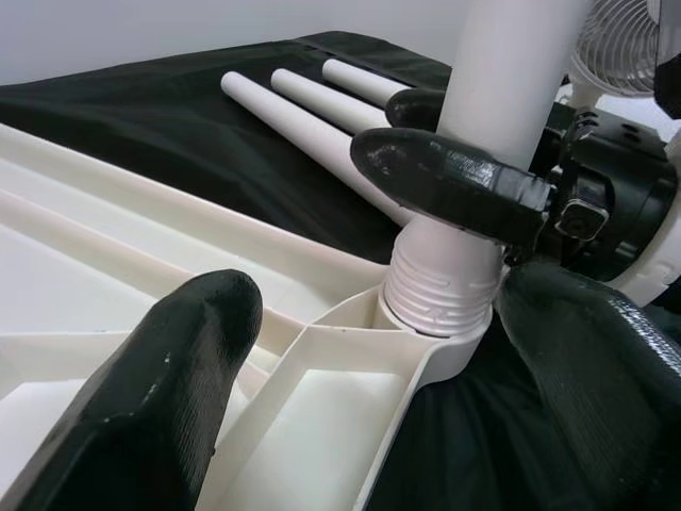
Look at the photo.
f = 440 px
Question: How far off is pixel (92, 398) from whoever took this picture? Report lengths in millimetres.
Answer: 57

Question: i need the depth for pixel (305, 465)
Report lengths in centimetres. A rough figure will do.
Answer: 16

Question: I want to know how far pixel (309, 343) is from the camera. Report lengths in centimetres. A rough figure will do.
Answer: 19

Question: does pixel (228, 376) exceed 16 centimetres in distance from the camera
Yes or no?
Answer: no

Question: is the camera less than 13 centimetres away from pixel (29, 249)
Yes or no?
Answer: no

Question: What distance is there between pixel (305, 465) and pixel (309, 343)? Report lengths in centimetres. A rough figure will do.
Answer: 5

